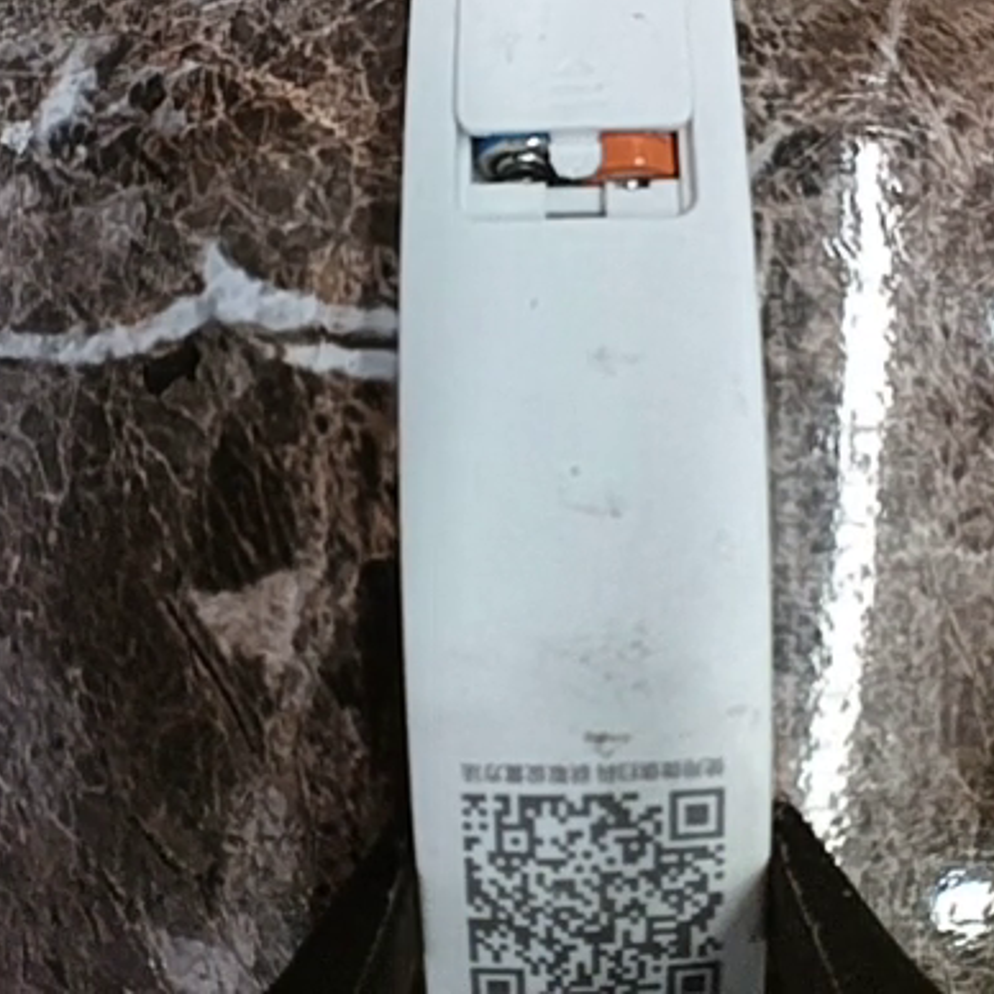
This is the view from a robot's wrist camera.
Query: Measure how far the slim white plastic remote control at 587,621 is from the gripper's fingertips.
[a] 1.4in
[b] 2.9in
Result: [a]
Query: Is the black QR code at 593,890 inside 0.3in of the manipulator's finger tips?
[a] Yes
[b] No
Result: [b]
